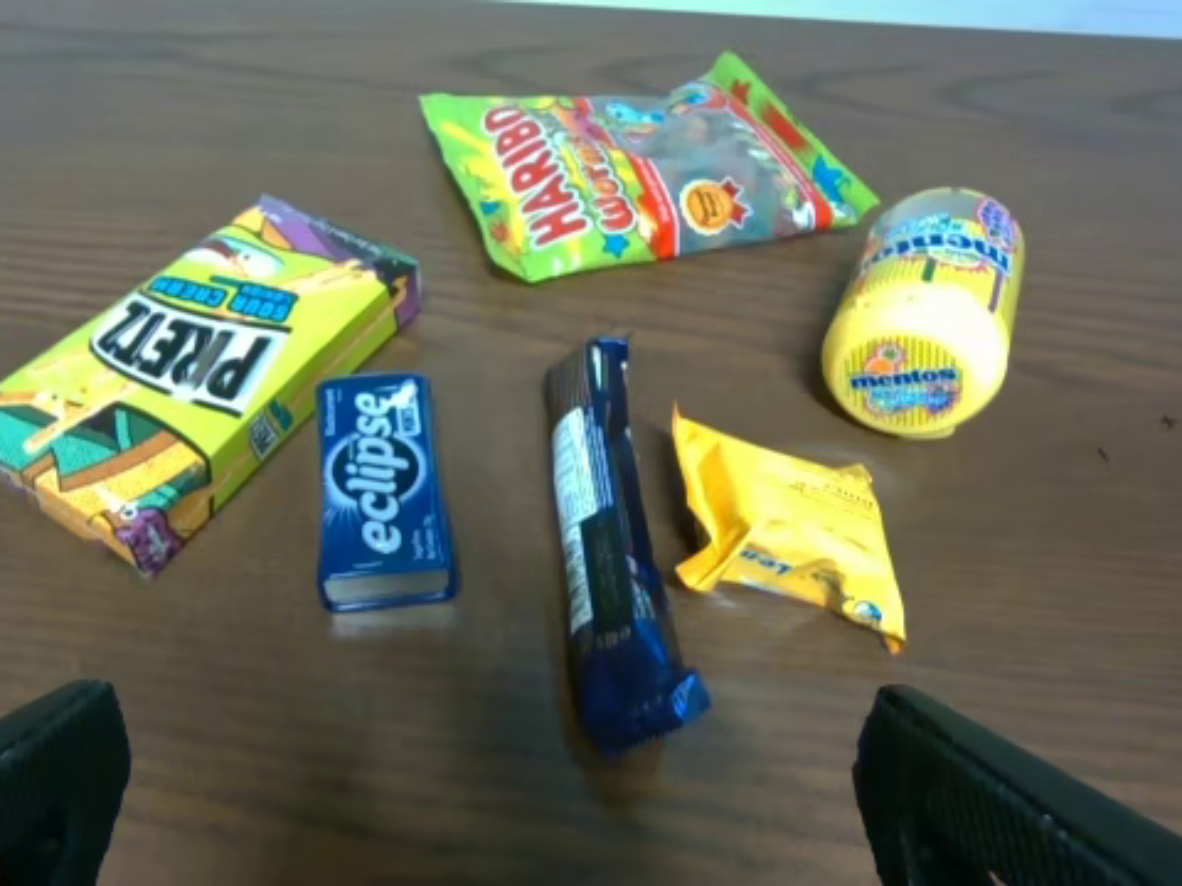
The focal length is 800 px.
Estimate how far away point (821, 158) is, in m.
0.382
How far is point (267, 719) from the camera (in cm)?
21.9
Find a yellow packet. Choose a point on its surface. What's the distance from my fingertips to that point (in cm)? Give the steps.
Where the fingertips would meet: at (477, 727), depth ≈ 9.5 cm
Yellow packet: at (784, 508), depth ≈ 22.4 cm
Ahead = object depth - fingertip depth = 22.4 - 9.5 = 12.9 cm
Right of the fingertips ≈ 8.5 cm
Down from the fingertips ≈ -1.6 cm
Distance = sqrt(ahead^2 + right^2 + down^2) = sqrt(12.9^2 + 8.5^2 + (-1.6)^2) = 15.5 cm
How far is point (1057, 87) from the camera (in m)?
0.485
